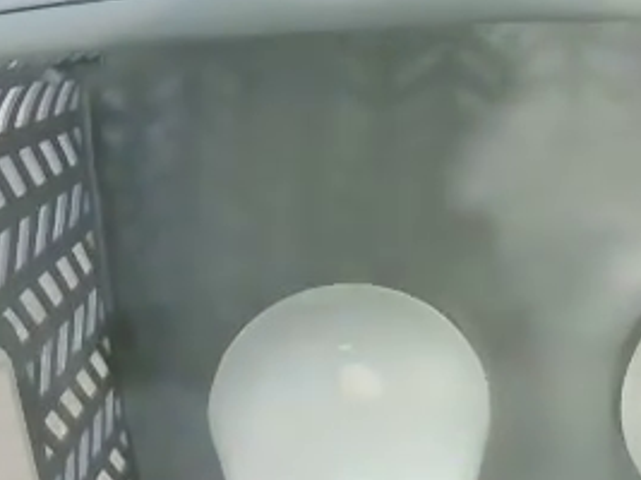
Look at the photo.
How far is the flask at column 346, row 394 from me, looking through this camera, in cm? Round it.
Approximately 24 cm.

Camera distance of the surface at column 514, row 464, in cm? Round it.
Approximately 27 cm.

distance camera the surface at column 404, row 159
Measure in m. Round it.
Approximately 0.25 m.

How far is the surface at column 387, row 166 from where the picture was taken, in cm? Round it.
Approximately 25 cm.

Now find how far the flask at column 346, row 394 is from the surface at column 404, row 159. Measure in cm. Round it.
Approximately 7 cm.

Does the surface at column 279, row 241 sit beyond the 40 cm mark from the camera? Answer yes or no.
No.

